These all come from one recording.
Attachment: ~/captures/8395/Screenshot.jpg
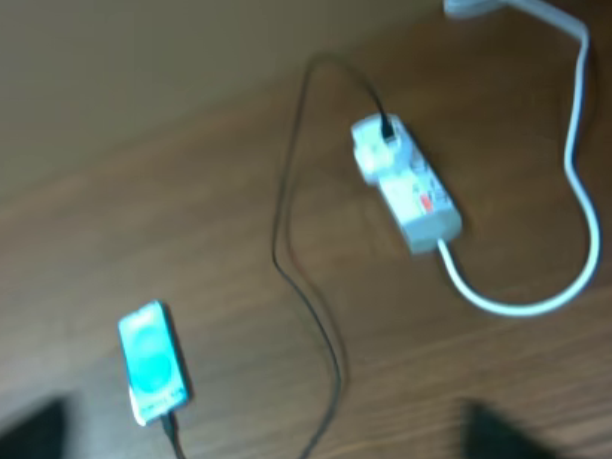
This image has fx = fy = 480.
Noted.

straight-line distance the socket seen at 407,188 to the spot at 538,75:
255mm
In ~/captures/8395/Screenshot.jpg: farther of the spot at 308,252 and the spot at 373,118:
The spot at 373,118
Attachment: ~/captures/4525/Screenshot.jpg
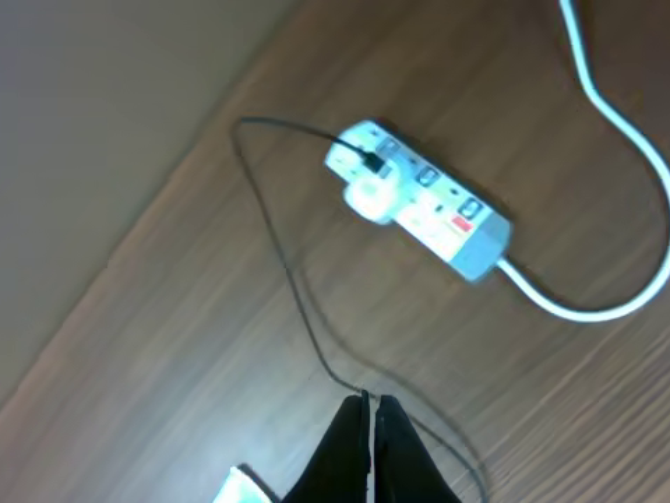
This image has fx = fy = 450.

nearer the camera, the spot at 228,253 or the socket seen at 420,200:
The socket seen at 420,200
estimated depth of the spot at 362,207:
430mm
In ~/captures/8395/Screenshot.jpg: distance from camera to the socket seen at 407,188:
604mm
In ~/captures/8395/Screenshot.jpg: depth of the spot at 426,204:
585mm
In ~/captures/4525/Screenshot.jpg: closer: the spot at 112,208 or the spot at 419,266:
The spot at 419,266
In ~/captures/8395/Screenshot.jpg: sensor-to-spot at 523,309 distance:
513mm
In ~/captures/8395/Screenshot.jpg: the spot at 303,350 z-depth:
552mm
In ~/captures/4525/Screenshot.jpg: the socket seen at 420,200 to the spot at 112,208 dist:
405mm
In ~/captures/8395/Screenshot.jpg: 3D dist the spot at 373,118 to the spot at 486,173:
186mm
